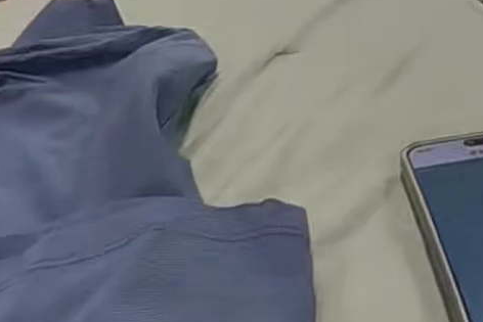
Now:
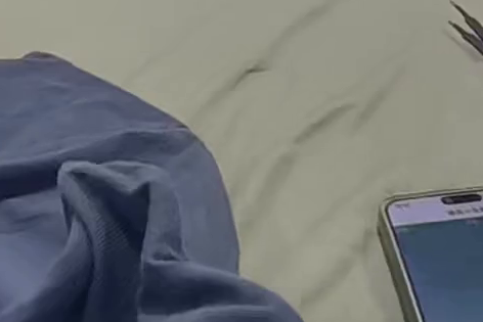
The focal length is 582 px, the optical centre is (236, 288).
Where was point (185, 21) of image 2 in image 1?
[219, 19]
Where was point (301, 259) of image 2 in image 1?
[321, 209]
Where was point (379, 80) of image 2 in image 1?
[405, 51]
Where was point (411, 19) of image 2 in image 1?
[440, 0]
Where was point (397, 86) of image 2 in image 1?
[423, 55]
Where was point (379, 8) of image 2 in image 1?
out of view
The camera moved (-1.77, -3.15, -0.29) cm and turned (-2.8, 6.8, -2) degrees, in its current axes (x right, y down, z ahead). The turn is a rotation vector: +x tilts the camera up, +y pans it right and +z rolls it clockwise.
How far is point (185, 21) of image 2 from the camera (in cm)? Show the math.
Same point in image 1: (219, 19)
Lens distortion: too large to triangulate
Estimated depth ≈ 45.3 cm
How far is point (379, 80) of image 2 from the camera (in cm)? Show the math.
Same point in image 1: (405, 51)
Lens distortion: too large to triangulate
Estimated depth ≈ 33.8 cm
